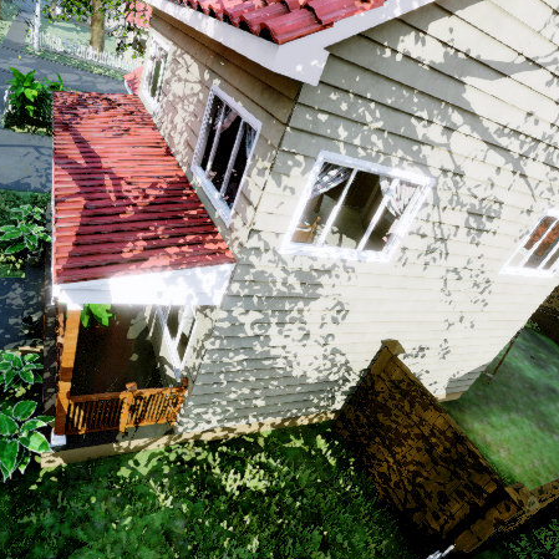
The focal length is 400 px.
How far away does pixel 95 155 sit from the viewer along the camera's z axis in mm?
6935

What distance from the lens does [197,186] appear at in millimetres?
6334

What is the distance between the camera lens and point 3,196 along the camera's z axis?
11.4m

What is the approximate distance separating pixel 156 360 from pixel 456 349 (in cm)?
655

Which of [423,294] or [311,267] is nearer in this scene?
[311,267]

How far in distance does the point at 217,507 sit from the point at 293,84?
613 cm

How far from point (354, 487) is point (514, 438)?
5550 mm

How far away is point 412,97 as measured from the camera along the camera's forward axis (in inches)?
182

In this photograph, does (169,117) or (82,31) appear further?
(82,31)

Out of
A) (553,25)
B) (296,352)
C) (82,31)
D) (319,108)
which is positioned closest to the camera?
(319,108)

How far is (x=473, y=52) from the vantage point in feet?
15.0

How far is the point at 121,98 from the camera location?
995cm

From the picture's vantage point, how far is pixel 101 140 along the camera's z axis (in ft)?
24.8

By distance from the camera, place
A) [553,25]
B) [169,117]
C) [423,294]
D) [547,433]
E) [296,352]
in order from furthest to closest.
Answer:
[547,433] > [169,117] > [423,294] > [296,352] > [553,25]

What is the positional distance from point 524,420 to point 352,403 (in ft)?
21.3

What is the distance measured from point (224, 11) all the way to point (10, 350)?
6.88 metres

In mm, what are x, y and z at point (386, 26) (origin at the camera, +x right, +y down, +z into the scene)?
(1050, -2501, 3970)

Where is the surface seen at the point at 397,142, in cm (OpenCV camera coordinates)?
(143, -167, 492)

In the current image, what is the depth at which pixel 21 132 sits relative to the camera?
51.2 ft

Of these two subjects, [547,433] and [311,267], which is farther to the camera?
[547,433]

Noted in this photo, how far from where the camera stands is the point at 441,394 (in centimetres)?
1040

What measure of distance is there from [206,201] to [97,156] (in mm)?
2473

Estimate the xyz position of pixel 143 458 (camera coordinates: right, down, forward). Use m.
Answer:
(-2.26, 2.96, 6.51)
